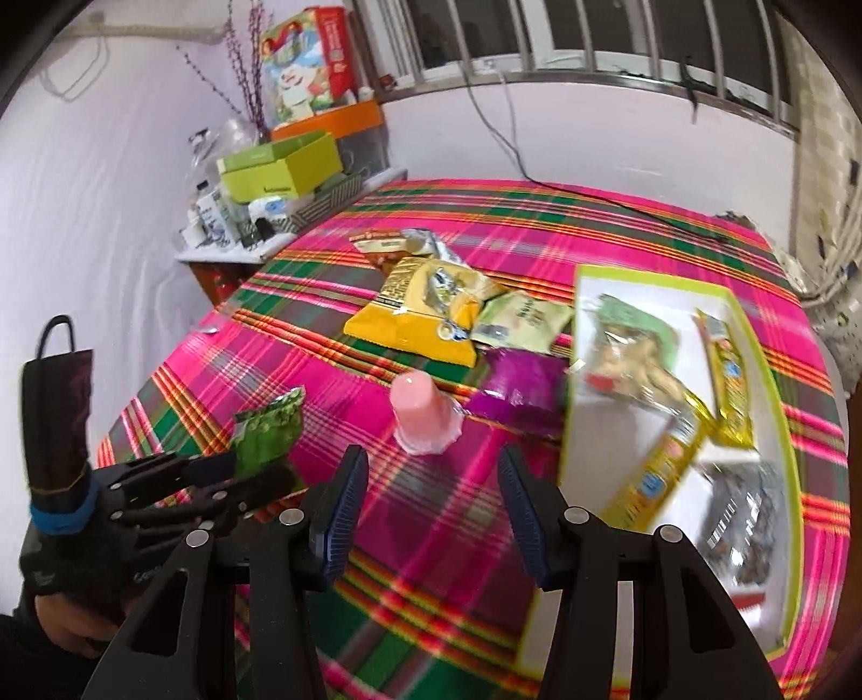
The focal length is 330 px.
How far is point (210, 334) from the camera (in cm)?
37.1
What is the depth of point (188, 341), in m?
0.378
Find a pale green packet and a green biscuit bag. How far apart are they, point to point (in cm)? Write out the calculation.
Pale green packet: at (520, 321), depth ≈ 23.7 cm
Green biscuit bag: at (631, 345), depth ≈ 17.0 cm
Offset in the image plane ≈ 5.6 cm
Depth offset = 23.7 - 17.0 = 6.7 cm
Total distance = sqrt(offset in the image plane^2 + depth offset^2) = sqrt(5.6^2 + 6.7^2) = 8.7 cm
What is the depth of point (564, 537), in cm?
7.0
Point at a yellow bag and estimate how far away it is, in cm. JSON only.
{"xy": [426, 313], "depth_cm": 23.1}
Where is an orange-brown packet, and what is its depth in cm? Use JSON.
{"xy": [386, 245], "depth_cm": 27.1}
